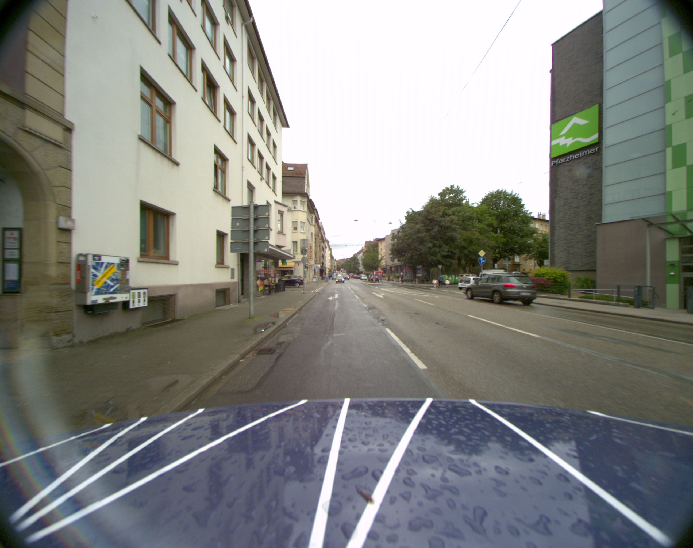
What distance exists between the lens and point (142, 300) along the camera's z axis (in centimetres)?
640

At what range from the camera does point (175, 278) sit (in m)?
8.01

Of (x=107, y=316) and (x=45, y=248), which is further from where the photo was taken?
(x=107, y=316)

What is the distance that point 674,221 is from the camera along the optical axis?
12011mm

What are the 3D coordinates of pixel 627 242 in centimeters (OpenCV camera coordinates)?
(1794, -223, 1564)

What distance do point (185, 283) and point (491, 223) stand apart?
56.7 metres

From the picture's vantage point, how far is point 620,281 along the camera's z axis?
15.9 meters

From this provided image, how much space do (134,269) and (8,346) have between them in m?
2.52

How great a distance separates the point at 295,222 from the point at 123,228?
3136cm

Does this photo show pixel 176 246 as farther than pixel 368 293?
No

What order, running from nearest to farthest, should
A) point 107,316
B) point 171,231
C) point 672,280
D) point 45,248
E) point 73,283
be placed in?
1. point 45,248
2. point 73,283
3. point 107,316
4. point 171,231
5. point 672,280

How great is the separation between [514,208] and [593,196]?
39.3m

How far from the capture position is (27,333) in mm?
4448

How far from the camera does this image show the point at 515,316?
9693mm

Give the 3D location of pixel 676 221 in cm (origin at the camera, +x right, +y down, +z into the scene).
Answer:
(1891, -314, 1399)

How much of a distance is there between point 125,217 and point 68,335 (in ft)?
9.72

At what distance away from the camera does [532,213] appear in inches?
2194

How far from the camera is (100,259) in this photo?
549cm

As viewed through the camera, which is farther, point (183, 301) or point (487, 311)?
point (487, 311)

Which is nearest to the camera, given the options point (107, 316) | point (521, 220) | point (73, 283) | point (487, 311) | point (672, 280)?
point (73, 283)

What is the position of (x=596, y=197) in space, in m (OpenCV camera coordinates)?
(18.76, -5.93, 18.37)

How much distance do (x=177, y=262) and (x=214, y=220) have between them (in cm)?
300

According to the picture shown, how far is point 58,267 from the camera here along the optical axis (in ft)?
15.3
